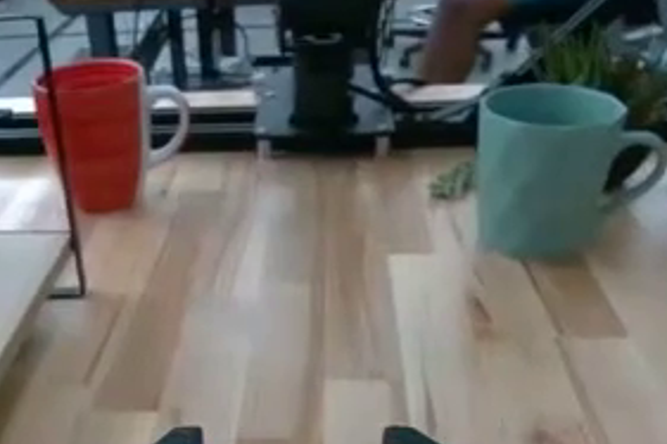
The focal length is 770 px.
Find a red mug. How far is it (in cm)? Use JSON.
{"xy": [103, 96], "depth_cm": 56.3}
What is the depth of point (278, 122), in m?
0.710
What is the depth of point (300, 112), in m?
0.702
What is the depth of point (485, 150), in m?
0.503
